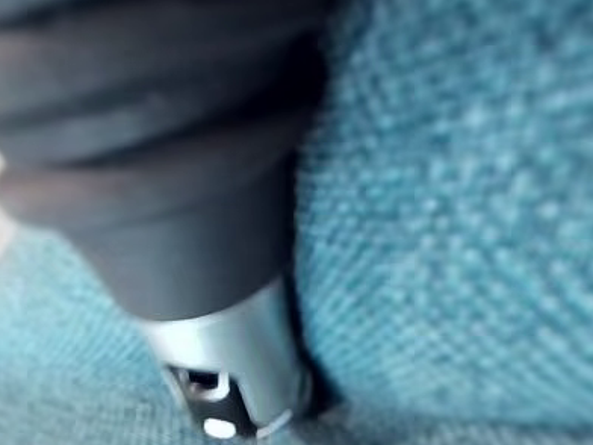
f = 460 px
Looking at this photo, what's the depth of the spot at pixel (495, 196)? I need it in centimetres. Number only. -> 5.3
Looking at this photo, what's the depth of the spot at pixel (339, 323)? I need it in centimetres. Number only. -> 7.3
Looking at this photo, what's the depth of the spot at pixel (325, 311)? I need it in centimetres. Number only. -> 7.3
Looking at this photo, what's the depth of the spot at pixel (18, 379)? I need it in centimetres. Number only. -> 10.5
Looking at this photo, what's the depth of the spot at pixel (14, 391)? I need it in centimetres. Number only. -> 10.5
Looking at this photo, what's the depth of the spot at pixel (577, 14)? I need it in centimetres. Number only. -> 4.7
